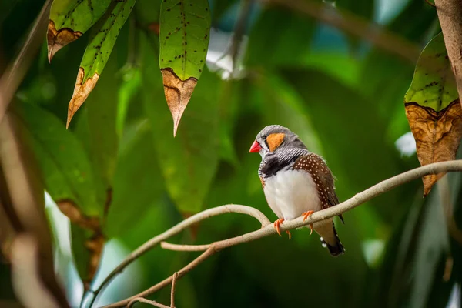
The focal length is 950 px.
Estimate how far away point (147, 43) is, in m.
0.711
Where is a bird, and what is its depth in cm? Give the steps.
Pixel: (296, 182)
Opposite edges: (264, 128), (338, 254)
Size in pixels = √((338 - 264)² + (254 - 128)²) = 146 px
Actual size ≈ 9.8 cm
Distance = focal length · actual size / size in pixels = 950 · 9.8 / 146 = 63.8 cm
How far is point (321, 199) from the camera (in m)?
0.644
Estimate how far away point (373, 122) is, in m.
0.838
